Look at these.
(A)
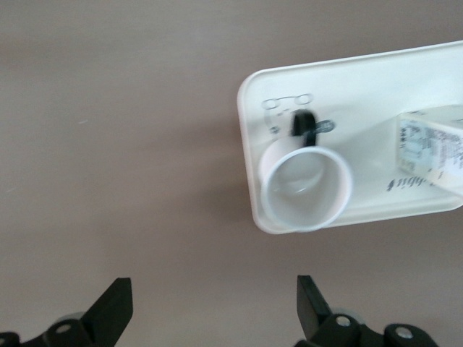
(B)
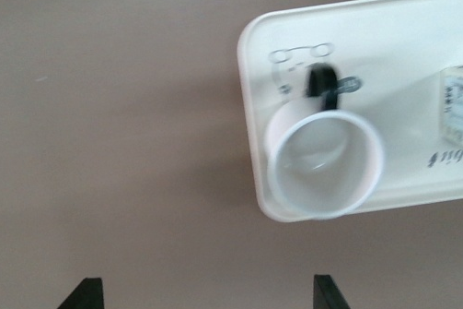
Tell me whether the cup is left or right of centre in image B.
Right

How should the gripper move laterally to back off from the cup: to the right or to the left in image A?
Left

